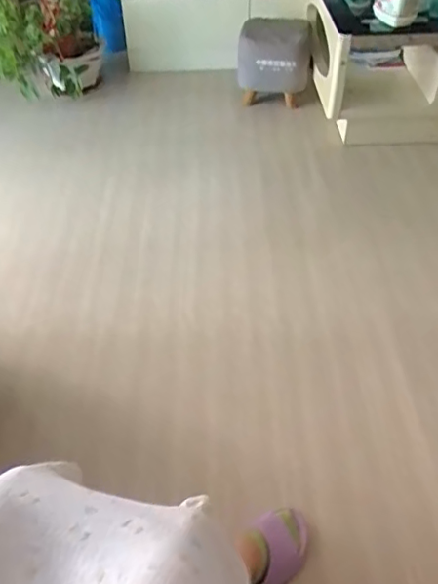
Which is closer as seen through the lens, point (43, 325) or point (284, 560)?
point (284, 560)

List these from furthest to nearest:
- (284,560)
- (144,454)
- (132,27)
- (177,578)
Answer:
(132,27) → (144,454) → (284,560) → (177,578)

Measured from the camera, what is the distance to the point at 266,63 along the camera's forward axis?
1899 mm

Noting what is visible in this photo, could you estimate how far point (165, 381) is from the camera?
1.333 metres

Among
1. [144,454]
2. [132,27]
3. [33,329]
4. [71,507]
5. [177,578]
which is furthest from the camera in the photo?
[132,27]

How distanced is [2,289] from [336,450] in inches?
36.32

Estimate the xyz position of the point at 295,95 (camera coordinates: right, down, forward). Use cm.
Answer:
(27.9, -72.1, 200.8)

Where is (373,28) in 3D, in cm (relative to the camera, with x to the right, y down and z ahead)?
(45.1, -76.9, 159.5)

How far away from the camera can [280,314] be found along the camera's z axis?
1395 mm

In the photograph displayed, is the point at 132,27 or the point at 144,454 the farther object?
the point at 132,27

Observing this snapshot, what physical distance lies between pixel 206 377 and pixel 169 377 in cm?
8.9

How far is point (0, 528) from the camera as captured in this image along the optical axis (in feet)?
1.804

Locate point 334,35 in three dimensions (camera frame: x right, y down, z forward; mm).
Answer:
(339, -753, 1601)

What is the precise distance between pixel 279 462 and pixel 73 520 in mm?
694

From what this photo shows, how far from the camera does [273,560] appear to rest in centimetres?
96.9

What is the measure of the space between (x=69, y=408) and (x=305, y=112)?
132.6 centimetres

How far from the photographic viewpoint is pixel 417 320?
1.429 metres

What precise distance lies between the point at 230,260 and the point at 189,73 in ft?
3.442

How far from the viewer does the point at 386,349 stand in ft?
4.435

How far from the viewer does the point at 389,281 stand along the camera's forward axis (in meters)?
1.502

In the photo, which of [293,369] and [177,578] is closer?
[177,578]

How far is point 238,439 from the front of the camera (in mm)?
1256

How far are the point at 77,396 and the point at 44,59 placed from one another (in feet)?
4.534
